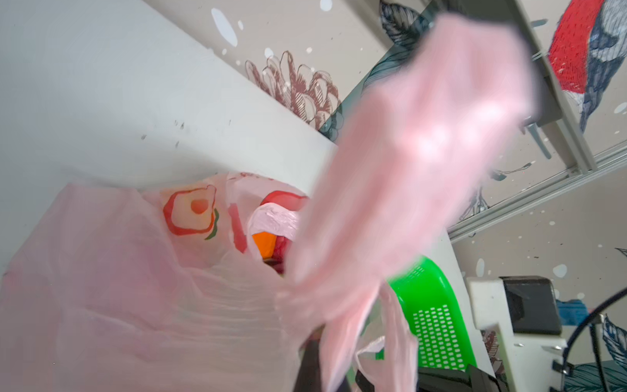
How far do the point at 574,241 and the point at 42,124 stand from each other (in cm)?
109.1

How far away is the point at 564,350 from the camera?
0.152m

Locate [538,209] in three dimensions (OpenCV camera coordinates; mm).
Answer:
(696, 40, 791)

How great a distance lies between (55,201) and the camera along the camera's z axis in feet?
0.840

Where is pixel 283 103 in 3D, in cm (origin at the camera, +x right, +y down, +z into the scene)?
(-7.0, -20.5, 62.9)

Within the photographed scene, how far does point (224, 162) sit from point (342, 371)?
1.265ft

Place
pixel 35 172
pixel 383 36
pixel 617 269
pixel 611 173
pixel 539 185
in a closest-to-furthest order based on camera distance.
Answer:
pixel 35 172, pixel 383 36, pixel 617 269, pixel 611 173, pixel 539 185

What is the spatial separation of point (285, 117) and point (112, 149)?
13.84 inches

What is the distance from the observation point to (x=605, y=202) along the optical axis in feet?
2.202

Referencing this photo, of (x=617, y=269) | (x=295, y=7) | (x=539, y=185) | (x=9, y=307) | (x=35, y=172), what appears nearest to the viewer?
(x=9, y=307)

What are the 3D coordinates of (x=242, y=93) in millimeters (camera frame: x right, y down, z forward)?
(-143, -194, 536)

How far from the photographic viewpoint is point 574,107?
62.3cm

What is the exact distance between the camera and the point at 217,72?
51.6cm

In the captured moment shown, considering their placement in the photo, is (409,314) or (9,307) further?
(409,314)

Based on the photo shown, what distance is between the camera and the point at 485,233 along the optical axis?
35.18 inches

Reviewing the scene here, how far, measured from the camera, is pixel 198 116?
43.0 centimetres

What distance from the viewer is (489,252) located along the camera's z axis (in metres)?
0.860

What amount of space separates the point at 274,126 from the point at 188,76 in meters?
0.173

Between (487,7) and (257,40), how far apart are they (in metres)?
0.398

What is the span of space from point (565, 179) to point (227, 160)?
0.938 metres

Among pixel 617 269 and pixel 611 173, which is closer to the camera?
pixel 617 269

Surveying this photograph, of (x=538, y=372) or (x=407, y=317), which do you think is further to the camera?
(x=407, y=317)

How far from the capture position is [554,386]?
15.6 centimetres
